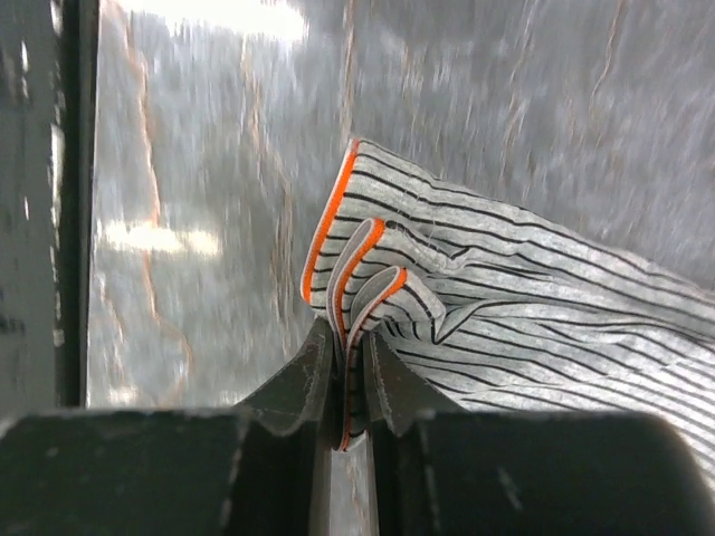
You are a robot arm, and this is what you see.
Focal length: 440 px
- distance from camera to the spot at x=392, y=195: 0.14 meters
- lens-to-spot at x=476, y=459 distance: 0.03 meters
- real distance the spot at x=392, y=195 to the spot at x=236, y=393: 0.09 meters
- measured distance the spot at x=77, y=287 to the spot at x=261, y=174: 0.07 meters
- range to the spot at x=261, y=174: 0.14 meters
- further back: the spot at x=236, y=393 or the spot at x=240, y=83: The spot at x=236, y=393
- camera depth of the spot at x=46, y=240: 0.13 meters
